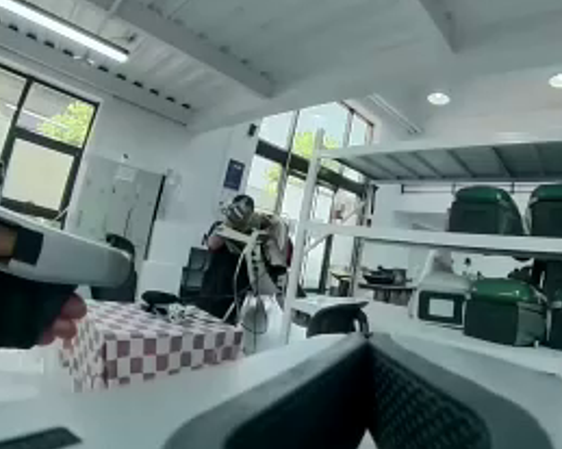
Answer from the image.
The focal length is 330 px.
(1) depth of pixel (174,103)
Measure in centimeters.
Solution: 435.3 cm
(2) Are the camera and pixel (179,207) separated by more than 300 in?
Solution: no
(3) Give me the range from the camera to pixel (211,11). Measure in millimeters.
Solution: 2199 mm
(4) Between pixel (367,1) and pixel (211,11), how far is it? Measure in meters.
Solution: 1.196 m
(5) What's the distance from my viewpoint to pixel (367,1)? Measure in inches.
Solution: 66.2 in
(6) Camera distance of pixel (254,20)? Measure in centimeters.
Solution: 219.5 cm
